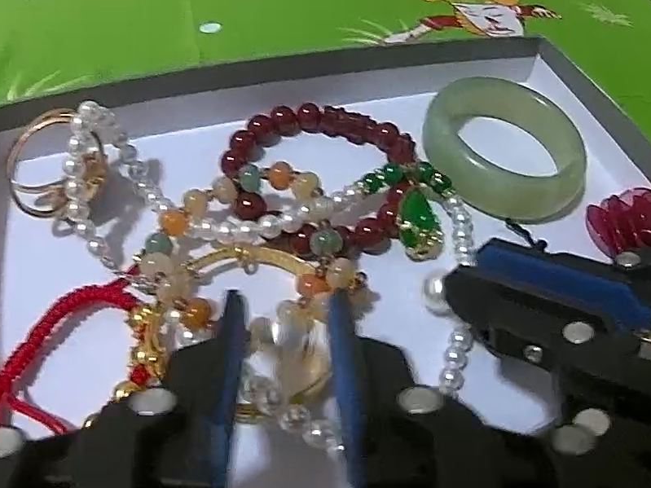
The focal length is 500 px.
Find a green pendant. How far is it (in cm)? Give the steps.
Position in the image: (418, 226)
Edges: (403, 195), (430, 257)
Size in pixels = √((430 − 403)² + (257 − 195)²) = 68 px
Actual size ≈ 2.4 cm
Depth = focal length × actual size ÷ size in pixels = 500 × 2.4 ÷ 68 = 17.6 cm
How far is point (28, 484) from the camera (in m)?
0.061
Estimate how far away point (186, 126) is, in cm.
21.4
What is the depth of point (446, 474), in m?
0.062
